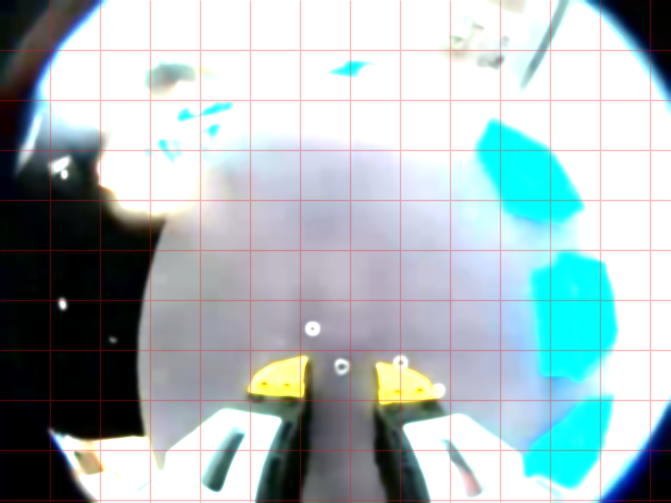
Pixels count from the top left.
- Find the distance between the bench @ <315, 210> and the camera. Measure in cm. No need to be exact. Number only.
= 18
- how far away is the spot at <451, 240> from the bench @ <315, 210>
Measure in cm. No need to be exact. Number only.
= 12
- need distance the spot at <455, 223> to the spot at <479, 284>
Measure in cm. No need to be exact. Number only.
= 6
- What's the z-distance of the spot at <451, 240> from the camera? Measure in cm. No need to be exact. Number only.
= 18
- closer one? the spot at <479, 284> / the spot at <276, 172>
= spot at <479, 284>
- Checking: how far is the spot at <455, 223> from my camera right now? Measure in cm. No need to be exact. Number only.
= 19
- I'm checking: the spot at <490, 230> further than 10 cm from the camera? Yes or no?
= Yes
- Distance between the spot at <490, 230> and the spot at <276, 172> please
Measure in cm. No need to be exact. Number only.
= 22
